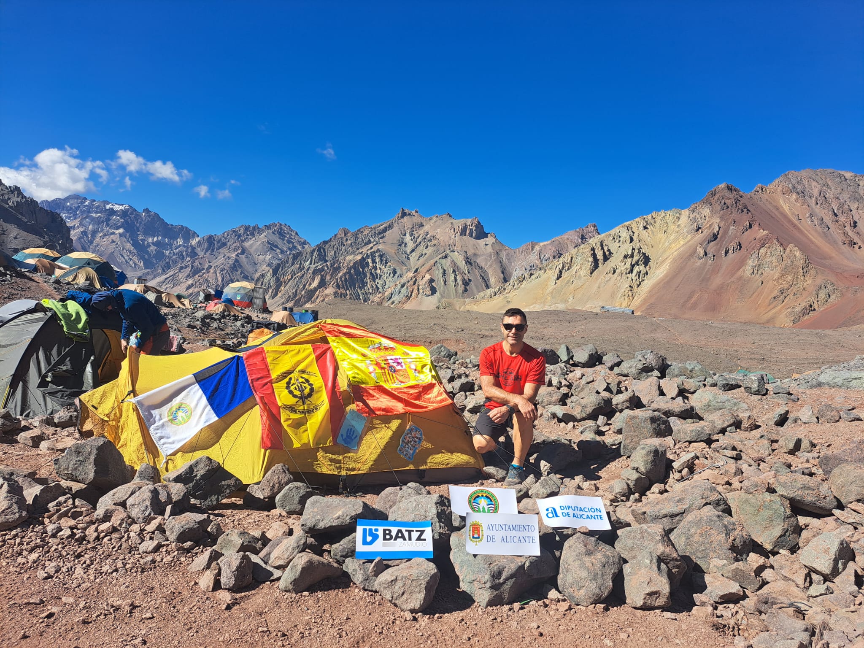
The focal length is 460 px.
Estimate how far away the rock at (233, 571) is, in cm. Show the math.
Endpoints: (234, 552), (234, 591)
Real span ≈ 25.4 cm
Apparent span = 591 - 552 = 39 px
Distance = focal length × real span / apparent span = 460 × 25.4 / 39 = 299.6 cm
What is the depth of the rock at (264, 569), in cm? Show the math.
Endpoints: (247, 553), (281, 575)
Real span ≈ 28.3 cm
Apparent span = √((281 - 247)² + (575 - 553)²) = 40 px
Distance = focal length × real span / apparent span = 460 × 28.3 / 40 = 325.4 cm
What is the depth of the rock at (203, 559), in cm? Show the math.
Endpoints: (190, 571), (217, 550)
Real span ≈ 24.2 cm
Apparent span = √((217 - 190)² + (571 - 550)²) = 34 px
Distance = focal length × real span / apparent span = 460 × 24.2 / 34 = 327.4 cm
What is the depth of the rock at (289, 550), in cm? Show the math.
Endpoints: (270, 566), (305, 535)
Real span ≈ 33.4 cm
Apparent span = √((305 - 270)² + (566 - 535)²) = 47 px
Distance = focal length × real span / apparent span = 460 × 33.4 / 47 = 326.9 cm
